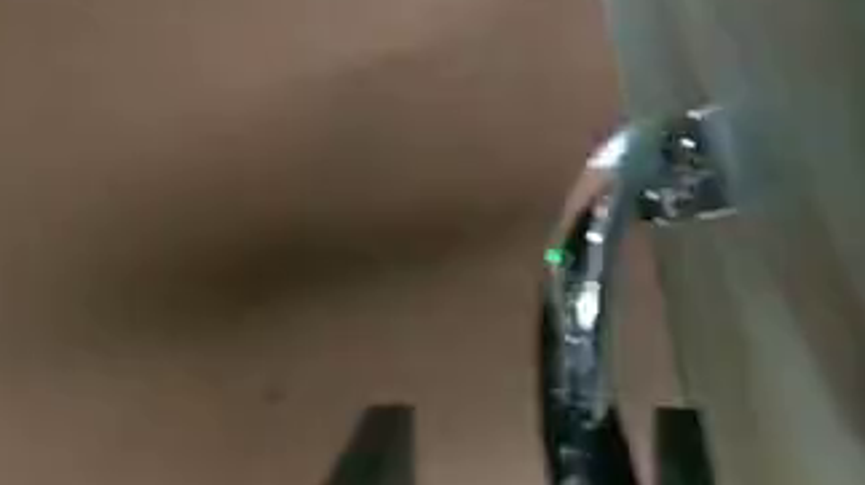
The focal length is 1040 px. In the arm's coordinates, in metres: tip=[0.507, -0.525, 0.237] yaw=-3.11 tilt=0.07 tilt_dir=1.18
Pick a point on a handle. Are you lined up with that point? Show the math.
Handle: at (582, 365)
Going straight down, the gripper lands at: (536, 461)
Offset right in the picture: about 0.008 m
Offset up in the picture: about 0.018 m
Picture right, in the arm's axes = (cos(yaw), sin(yaw)) = (cos(-3.11), sin(-3.11)) = (-1.000, -0.032)
Picture up, in the arm's axes = (-sin(yaw), cos(yaw)) = (0.032, -1.000)
Move = offset right * picture right + offset up * picture up = 0.008 * (-1.000, -0.032) + 0.018 * (0.032, -1.000) = (-0.007, -0.018) m
Goal = tip + move = (0.507, -0.525) + (-0.007, -0.018) = (0.500, -0.543) m
Length of the move = sqrt((-0.007)^2 + (-0.018)^2) = 0.019 m
Lined up (within 0.02 m)? 0.019 < 0.02, so yes
